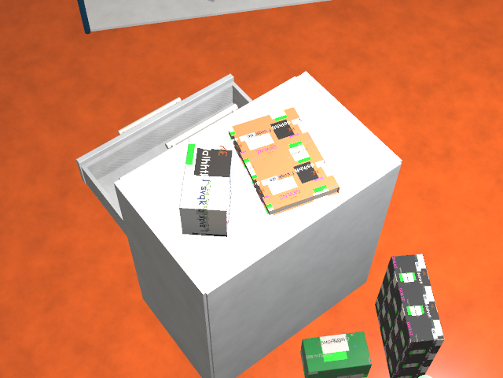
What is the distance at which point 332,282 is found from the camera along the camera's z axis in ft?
4.659

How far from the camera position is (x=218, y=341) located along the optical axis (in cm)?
124.8

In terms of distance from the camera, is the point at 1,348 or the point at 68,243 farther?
the point at 68,243

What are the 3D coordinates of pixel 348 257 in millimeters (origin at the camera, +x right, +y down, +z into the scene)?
(179, 125, 1378)

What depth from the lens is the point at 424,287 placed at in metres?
1.335

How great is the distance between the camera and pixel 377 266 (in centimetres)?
158.8

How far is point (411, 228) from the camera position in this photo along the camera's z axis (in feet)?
5.385

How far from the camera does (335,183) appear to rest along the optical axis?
1176 millimetres

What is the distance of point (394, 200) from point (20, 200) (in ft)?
2.748

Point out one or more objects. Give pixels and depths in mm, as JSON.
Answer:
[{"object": "box", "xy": [335, 356], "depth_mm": 1405}]

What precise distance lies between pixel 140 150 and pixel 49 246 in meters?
0.304

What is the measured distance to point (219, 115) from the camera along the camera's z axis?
4.347 ft

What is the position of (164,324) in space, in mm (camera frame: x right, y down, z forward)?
(-172, 269, 1486)

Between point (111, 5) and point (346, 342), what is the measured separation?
113.2 cm

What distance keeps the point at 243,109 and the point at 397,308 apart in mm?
454

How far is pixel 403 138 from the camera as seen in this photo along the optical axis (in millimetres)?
1782

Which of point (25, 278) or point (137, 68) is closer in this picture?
point (25, 278)

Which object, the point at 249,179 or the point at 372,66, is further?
the point at 372,66
